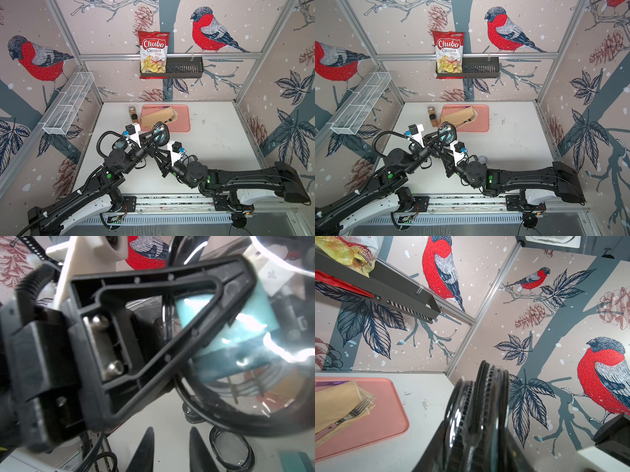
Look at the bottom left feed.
To bring the jaws onto the loose teal adapter seen at 297,467 vertically in the wrist view, the gripper should travel twenty-two centimetres down.
Relative to the gripper, the loose teal adapter seen at 297,467 is on the right.
In the gripper's forward direction, the gap from the tips to the loose teal adapter seen at 297,467 measures nine centimetres.
